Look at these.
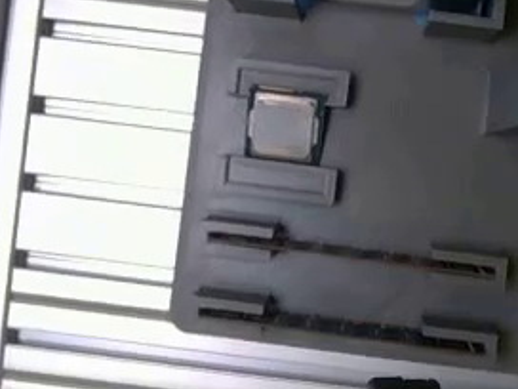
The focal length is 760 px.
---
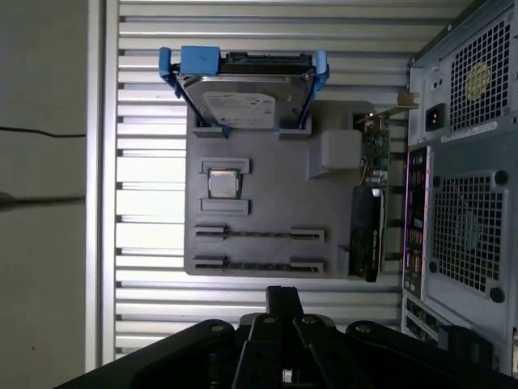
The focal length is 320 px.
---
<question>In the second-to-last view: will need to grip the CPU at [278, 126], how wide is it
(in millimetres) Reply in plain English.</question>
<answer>To grasp the CPU at [278, 126], the gripper must open about 35 millimetres.</answer>
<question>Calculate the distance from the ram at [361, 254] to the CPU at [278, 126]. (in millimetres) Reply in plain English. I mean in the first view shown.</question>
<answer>Going straight from the ram at [361, 254] to the CPU at [278, 126] covers 74 millimetres.</answer>
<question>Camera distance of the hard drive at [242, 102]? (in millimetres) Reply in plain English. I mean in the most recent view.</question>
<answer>In camera coordinates, the hard drive at [242, 102] has a depth of 273 millimetres.</answer>
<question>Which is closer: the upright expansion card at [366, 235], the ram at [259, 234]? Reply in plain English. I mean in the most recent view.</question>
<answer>When the upright expansion card at [366, 235] and the ram at [259, 234] are compared by distance to the camera, the closer is the upright expansion card.</answer>
